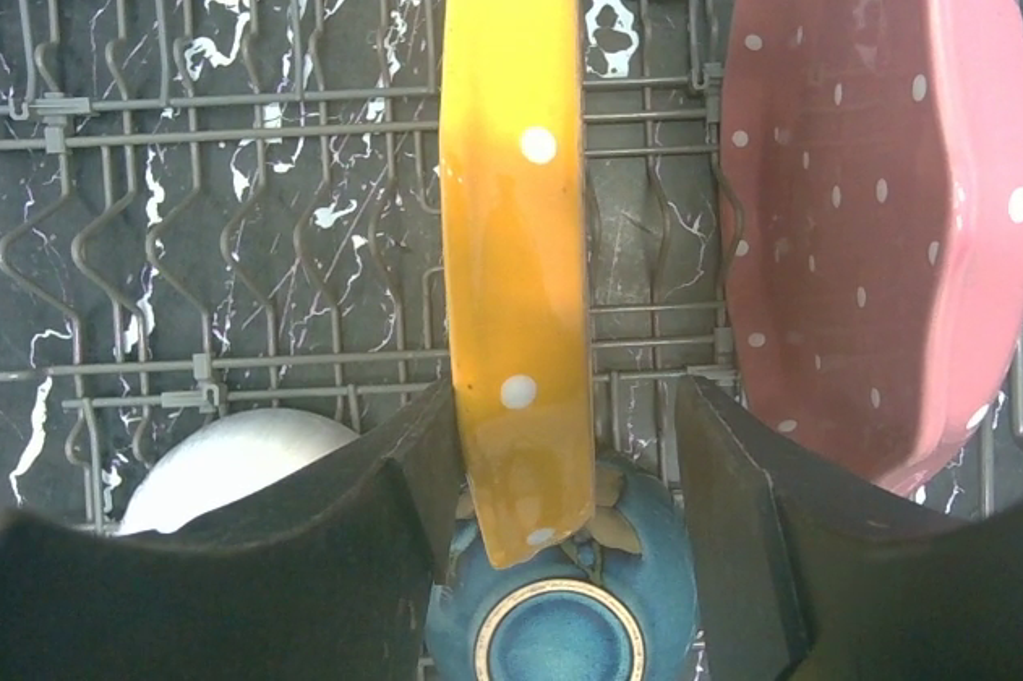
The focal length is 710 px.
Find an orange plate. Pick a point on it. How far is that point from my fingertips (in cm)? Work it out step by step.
Where the fingertips would meet: pixel (573, 389), depth ≈ 14.9 cm
Orange plate: pixel (511, 47), depth ≈ 13.5 cm
Ahead = object depth - fingertip depth = 13.5 - 14.9 = -1.4 cm
Right of the fingertips ≈ -1.2 cm
Down from the fingertips ≈ -6.7 cm
Distance = √(ahead² + right² + down²) = √((-1.4)² + (-1.2)² + (-6.7)²) = 6.9 cm
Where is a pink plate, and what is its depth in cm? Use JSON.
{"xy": [830, 153], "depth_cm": 21.4}
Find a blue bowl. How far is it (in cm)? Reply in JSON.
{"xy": [587, 615], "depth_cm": 24.8}
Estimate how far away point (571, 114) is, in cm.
13.9
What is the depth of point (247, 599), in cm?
5.2
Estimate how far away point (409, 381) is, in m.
0.320
